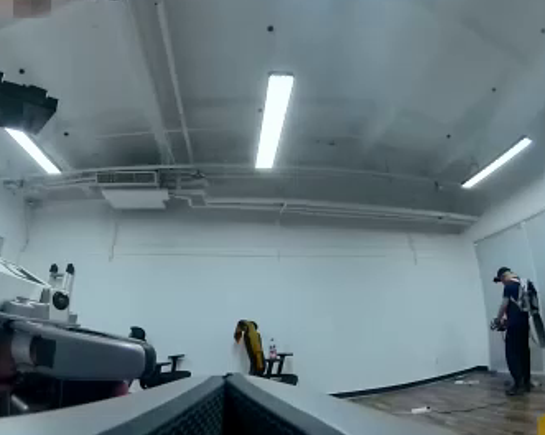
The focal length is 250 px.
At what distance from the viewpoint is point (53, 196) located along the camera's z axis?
11.876 feet

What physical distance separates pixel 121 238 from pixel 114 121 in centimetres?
189.7

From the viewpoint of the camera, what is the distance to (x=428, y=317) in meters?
3.817

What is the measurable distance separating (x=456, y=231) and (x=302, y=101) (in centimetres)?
399.8

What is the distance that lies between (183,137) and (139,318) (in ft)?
9.087

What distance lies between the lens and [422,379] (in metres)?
3.363

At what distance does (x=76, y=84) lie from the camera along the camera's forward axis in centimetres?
219.3

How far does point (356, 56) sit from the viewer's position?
2685 mm

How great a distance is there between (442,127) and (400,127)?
2.380ft

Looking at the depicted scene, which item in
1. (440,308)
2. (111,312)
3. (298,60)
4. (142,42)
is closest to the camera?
(142,42)

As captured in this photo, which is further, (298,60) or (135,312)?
(135,312)

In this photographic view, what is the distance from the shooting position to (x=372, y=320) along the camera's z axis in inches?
144.81

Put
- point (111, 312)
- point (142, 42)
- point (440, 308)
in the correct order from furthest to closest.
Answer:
point (440, 308) → point (111, 312) → point (142, 42)

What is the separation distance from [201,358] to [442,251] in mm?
4643

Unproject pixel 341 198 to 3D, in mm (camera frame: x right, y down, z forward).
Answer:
(1133, -319, 4130)

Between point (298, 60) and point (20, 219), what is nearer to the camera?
point (298, 60)

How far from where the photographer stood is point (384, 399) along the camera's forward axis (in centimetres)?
288.9

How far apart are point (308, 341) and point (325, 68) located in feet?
11.880

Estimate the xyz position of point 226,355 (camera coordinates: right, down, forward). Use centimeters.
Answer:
(-61.6, 195.8, 315.9)

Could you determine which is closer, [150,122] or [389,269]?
[150,122]

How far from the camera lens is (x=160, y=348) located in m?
3.034

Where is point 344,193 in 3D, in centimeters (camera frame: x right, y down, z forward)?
(120.3, -40.6, 418.6)

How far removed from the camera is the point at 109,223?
3717 millimetres
